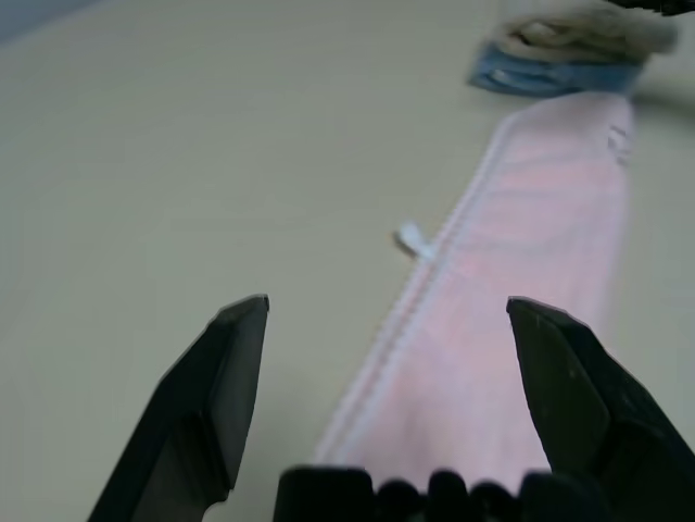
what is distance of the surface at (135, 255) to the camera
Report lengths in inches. The surface at (135, 255) sits about 13.8 inches away.
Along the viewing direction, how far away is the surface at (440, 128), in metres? About 0.467 metres from the camera.
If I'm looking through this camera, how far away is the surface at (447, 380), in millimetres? It's about 265 millimetres away.
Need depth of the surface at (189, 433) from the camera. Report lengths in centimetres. 7.5 centimetres, roughly.
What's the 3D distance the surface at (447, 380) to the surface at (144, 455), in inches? ~8.8 inches
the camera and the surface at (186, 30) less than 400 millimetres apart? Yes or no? No
